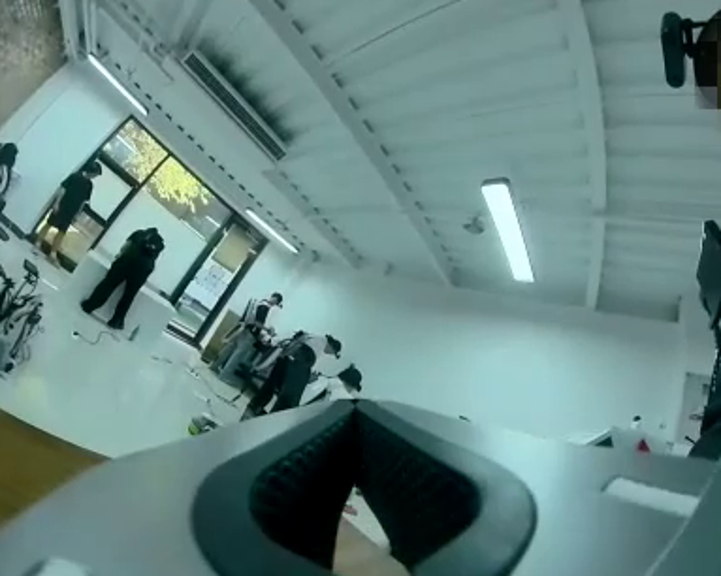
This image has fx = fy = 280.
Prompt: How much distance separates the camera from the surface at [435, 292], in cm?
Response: It's roughly 385.8 cm from the lens.

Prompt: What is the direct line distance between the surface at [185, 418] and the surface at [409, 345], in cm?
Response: That's roughly 266.1 cm.

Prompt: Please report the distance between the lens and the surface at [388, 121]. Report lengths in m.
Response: Roughly 2.100 m from the viewpoint.

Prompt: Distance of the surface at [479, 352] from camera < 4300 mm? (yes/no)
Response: yes

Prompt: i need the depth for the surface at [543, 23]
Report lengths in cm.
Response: About 95.0 cm from the camera.

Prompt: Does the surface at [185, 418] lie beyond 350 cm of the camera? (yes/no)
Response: no

